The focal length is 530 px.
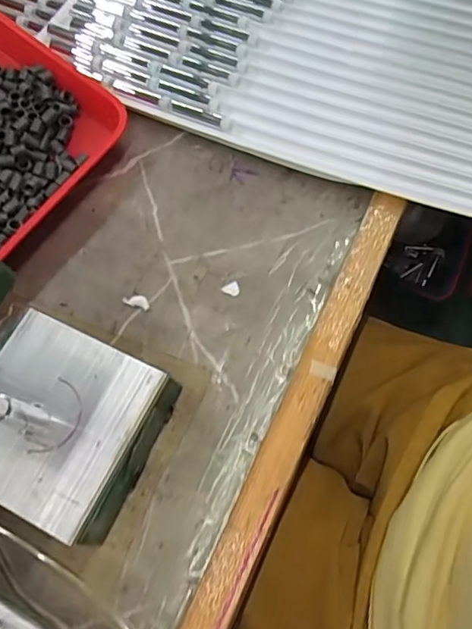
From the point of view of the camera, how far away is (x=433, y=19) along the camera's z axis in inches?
19.28

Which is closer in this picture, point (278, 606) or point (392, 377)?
point (278, 606)

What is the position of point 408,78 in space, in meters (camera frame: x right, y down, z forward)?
(0.162, -0.222, 0.472)

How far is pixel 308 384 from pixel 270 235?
0.14 metres

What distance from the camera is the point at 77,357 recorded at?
390 mm

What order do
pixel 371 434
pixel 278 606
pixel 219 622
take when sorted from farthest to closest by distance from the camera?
pixel 371 434 → pixel 278 606 → pixel 219 622

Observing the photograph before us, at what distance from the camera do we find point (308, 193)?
0.47 meters

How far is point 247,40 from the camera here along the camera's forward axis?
0.51 m

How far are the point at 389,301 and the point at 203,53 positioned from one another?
0.64m

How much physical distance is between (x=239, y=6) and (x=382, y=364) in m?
0.39

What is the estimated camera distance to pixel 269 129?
468 mm

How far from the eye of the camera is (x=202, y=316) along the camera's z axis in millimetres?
443

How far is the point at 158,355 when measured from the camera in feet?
1.44

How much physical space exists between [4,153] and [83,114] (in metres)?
0.08

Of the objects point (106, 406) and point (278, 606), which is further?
point (278, 606)

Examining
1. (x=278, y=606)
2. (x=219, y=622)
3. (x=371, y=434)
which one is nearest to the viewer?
(x=219, y=622)

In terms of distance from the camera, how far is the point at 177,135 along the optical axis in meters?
0.51

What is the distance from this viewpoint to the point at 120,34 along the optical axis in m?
0.53

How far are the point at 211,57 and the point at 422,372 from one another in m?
0.36

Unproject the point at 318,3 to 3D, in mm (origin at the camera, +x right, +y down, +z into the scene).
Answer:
(86, -322, 524)

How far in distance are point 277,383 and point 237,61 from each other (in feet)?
1.03

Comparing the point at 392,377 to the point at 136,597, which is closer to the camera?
the point at 136,597

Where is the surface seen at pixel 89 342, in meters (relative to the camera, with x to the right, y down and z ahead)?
(-0.104, 0.019, 0.393)
